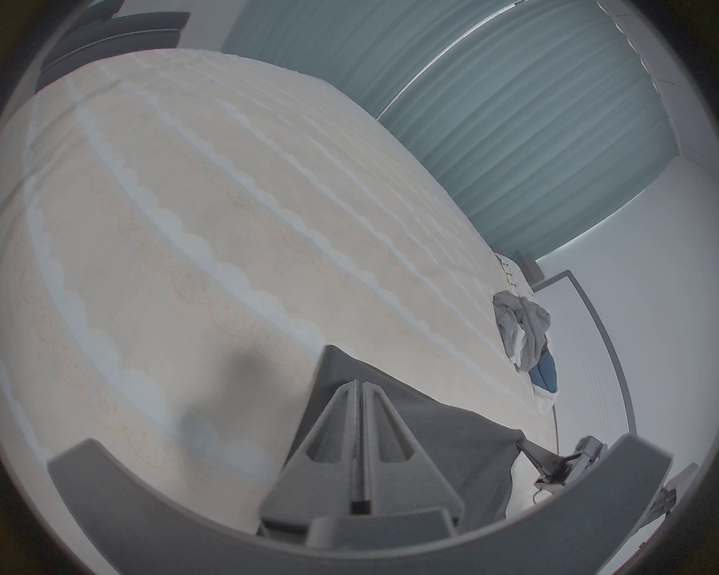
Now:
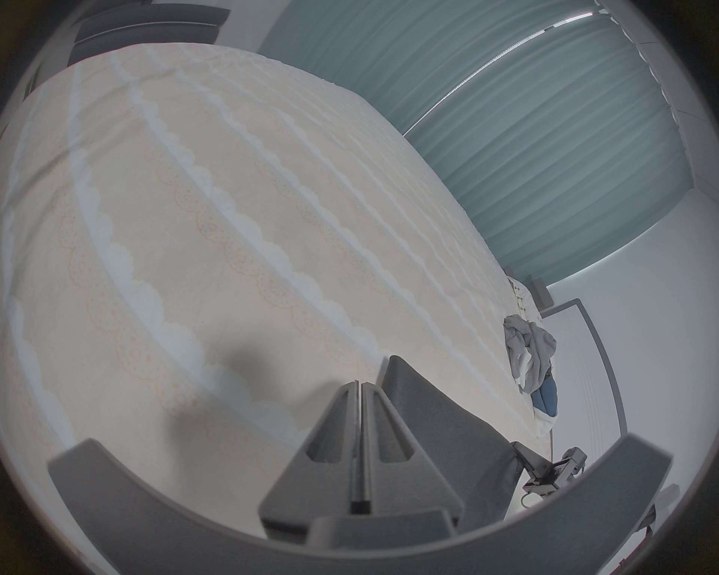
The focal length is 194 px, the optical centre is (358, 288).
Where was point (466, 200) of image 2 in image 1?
[447, 179]
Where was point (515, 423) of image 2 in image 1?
[513, 405]
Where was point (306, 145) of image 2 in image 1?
[248, 130]
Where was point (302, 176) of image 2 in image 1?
[238, 160]
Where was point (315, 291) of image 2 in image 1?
[240, 282]
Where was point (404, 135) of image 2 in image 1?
[378, 117]
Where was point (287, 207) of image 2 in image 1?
[214, 194]
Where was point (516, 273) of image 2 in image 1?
[504, 249]
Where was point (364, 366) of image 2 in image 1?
[306, 364]
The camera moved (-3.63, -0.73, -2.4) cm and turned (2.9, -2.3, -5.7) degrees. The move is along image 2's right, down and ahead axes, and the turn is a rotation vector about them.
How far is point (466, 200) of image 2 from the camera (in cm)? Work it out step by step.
Same point in image 1: (447, 179)
Lens distortion: too large to triangulate
Estimated depth ~ 123.1 cm
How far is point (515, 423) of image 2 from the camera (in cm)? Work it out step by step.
Same point in image 1: (513, 405)
Lens distortion: too large to triangulate
Estimated depth ~ 29.8 cm
